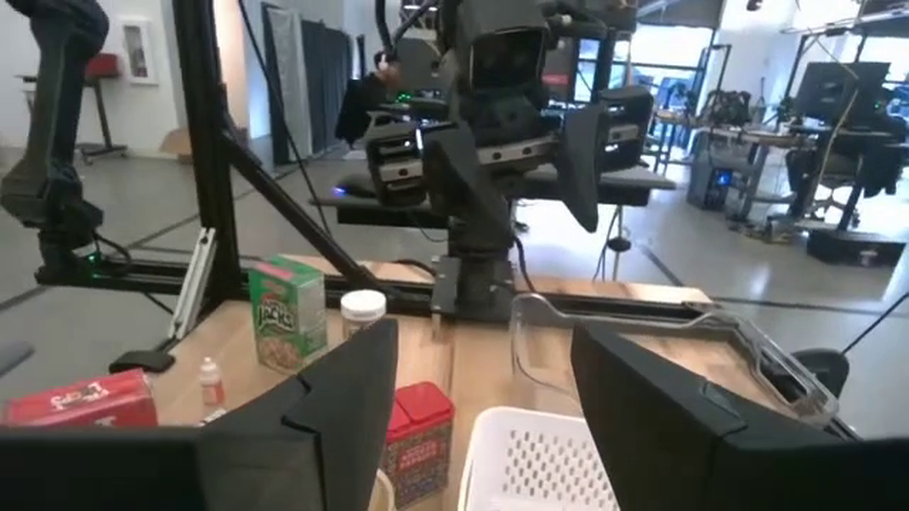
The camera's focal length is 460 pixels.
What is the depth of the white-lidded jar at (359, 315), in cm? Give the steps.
True size ≈ 4.0 cm
Opposite edges: (343, 315), (384, 315)
Apparent size = 384 - 343 = 41 px
Distance from the camera = focal length × true size / apparent size = 460 × 4.0 / 41 = 44.9 cm
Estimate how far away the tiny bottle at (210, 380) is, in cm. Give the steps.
True size ≈ 5.4 cm
Opposite edges: (206, 356), (215, 408)
Apparent size = √((215 - 206)² + (408 - 356)²) = 53 px
Distance from the camera = focal length × true size / apparent size = 460 × 5.4 / 53 = 46.9 cm
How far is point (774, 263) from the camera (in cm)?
351.3
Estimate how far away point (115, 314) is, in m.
2.20
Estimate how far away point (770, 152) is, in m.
4.33
